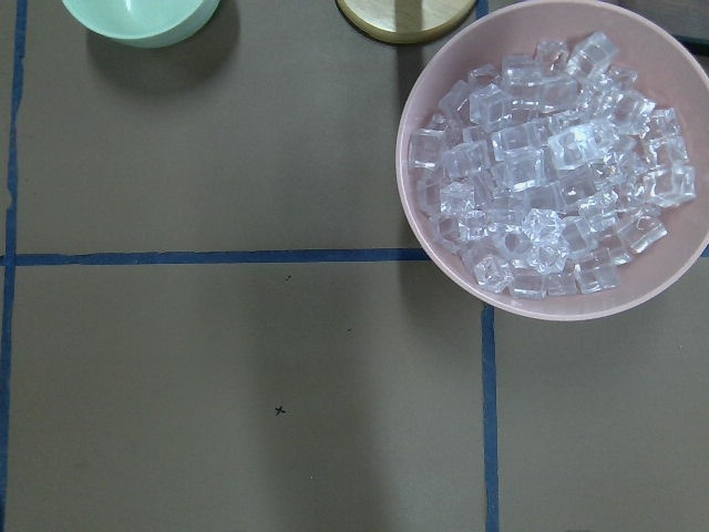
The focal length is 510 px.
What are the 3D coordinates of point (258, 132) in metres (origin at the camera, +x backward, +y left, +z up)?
(-0.429, 0.081, 0.111)

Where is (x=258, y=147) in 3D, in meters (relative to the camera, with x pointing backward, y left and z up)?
(-0.429, 0.081, 0.097)

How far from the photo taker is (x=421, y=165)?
0.357 metres

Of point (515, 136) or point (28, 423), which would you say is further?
point (28, 423)

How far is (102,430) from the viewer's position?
0.424m

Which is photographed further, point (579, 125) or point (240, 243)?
point (240, 243)

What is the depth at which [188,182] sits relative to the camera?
0.432 meters

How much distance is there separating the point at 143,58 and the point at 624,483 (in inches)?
20.56

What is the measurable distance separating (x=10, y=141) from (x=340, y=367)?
1.143ft

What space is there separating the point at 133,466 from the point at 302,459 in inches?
5.55

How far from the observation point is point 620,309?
307 mm

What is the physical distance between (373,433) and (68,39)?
1.405 ft

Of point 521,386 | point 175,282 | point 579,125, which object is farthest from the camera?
point 175,282

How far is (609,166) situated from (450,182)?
10.6 centimetres

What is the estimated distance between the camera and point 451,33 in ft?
1.386

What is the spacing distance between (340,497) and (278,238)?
0.698 ft

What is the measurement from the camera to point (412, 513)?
0.401 metres

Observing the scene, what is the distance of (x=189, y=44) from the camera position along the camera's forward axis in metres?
0.439

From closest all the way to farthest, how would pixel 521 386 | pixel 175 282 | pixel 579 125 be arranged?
pixel 579 125, pixel 521 386, pixel 175 282

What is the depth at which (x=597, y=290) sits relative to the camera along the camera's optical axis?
345 millimetres

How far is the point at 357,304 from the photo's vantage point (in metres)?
0.415

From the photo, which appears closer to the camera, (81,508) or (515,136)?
(515,136)

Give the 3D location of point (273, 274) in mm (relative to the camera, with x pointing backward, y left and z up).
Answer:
(-422, 68, -8)
